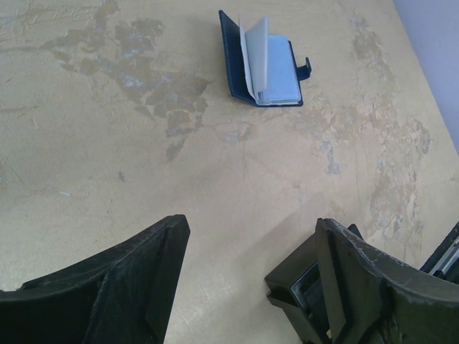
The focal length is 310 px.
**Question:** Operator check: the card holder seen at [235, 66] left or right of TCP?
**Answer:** Left

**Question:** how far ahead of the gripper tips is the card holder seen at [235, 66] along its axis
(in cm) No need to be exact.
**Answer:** ~26 centimetres

